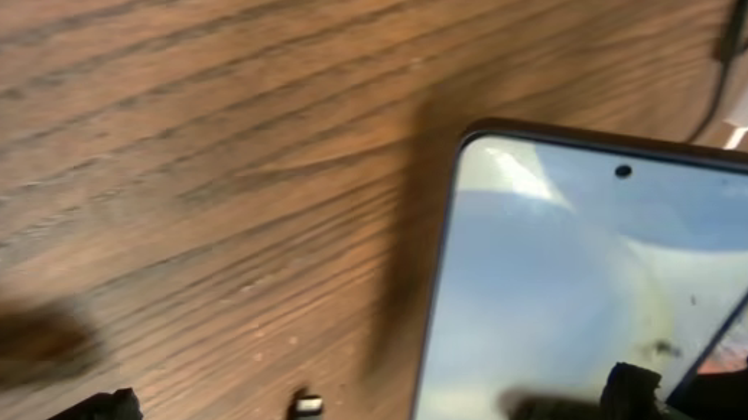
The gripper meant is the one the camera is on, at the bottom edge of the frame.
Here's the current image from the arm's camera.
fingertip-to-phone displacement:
67 mm right, 25 mm up and 36 mm forward
